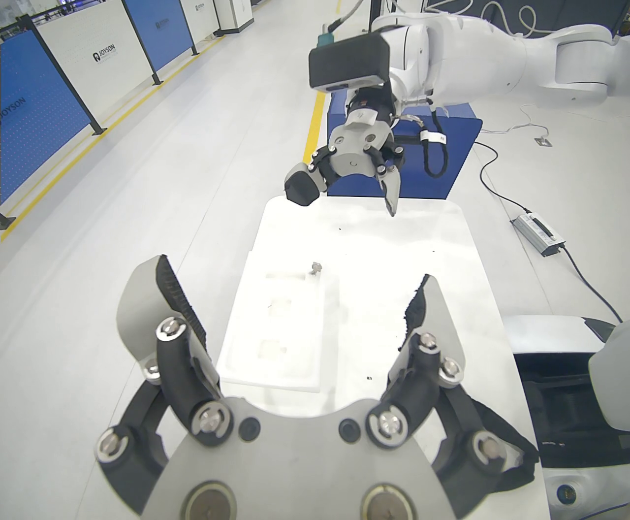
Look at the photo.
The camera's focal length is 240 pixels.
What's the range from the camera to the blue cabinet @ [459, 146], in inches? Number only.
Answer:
25.1
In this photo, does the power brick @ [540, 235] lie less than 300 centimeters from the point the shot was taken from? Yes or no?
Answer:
yes
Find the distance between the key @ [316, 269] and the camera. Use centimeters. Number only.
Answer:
56.0
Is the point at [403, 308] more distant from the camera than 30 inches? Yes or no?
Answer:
no
